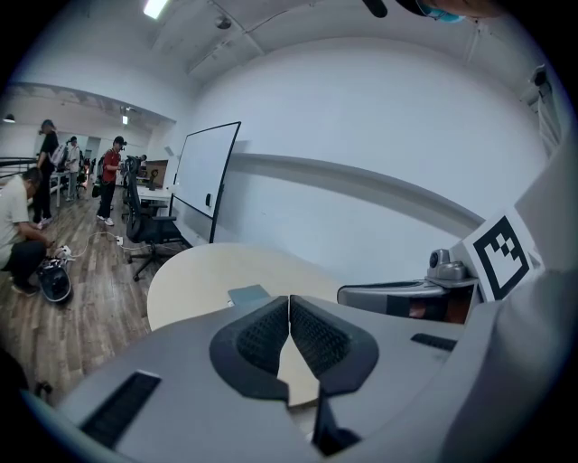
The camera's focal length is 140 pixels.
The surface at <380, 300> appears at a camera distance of 3.9 in.
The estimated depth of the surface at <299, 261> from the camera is 41.9 in.
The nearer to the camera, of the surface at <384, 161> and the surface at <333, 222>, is the surface at <384, 161>.
